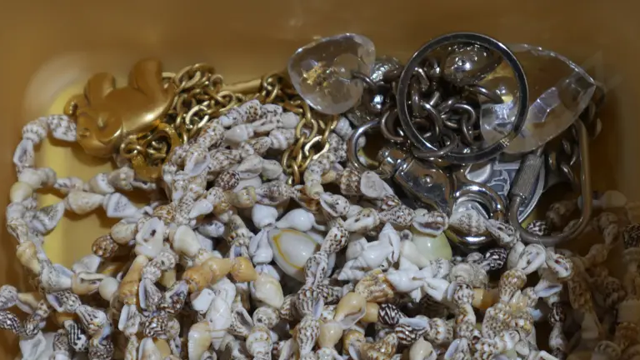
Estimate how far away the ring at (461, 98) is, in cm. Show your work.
Edges: (395, 97), (528, 97)
Real span: about 3.1 cm
Span in the image = 528 - 395 = 133 px
Focal length: about 1970 px
Depth = focal length * real span / span in the image = 1970 * 3.1 / 133 = 45.9 cm
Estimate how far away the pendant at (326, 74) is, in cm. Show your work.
Edges: (287, 71), (372, 71)
Real span: about 2.0 cm
Span in the image = 372 - 287 = 85 px
Depth = focal length * real span / span in the image = 1970 * 2.0 / 85 = 46.4 cm
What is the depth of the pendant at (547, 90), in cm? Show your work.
Edges: (526, 44), (526, 153)
Real span: about 2.6 cm
Span in the image = 153 - 44 = 109 px
Depth = focal length * real span / span in the image = 1970 * 2.6 / 109 = 47.0 cm
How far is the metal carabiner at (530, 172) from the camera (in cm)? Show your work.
Edges: (577, 119), (576, 236)
Real span: about 2.8 cm
Span in the image = sqrt((577 - 576)^2 + (236 - 119)^2) = 117 px
Depth = focal length * real span / span in the image = 1970 * 2.8 / 117 = 47.1 cm
